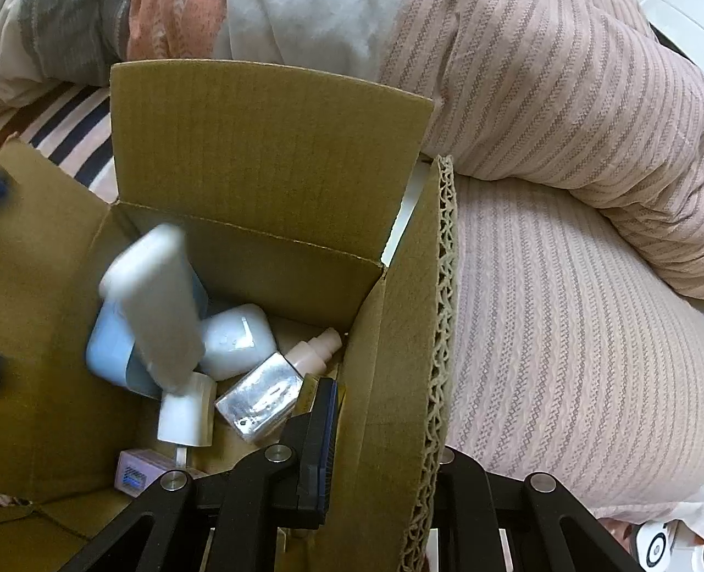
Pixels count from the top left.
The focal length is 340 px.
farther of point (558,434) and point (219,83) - Point (558,434)
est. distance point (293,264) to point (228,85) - 0.087 m
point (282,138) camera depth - 0.113 m
